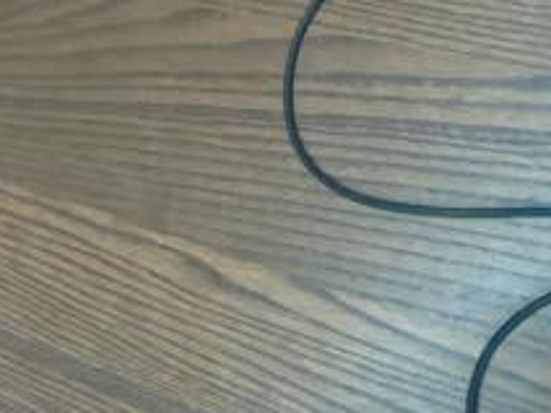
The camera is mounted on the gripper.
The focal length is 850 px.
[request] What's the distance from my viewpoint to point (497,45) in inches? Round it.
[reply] 15 inches
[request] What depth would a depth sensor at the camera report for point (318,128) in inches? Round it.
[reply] 16 inches
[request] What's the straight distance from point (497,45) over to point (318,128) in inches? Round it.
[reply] 4 inches
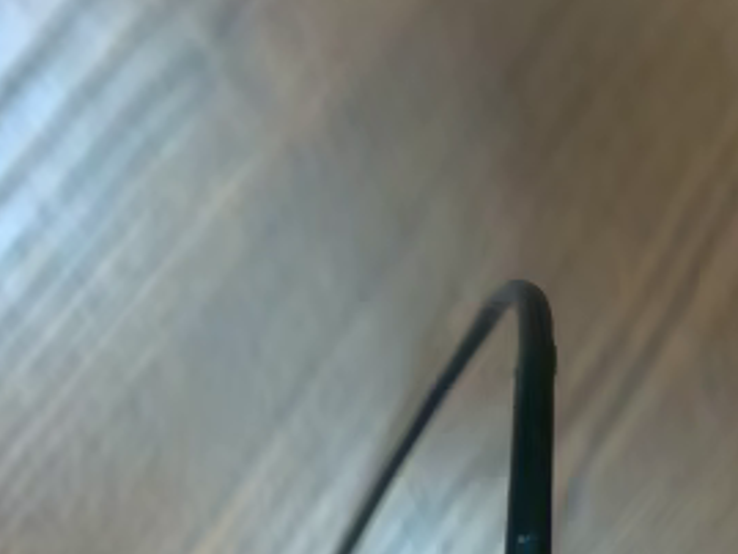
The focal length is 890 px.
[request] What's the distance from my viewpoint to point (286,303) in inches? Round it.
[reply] 10 inches
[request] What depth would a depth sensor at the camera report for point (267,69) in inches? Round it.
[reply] 10 inches
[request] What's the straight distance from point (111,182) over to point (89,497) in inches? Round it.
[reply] 3 inches
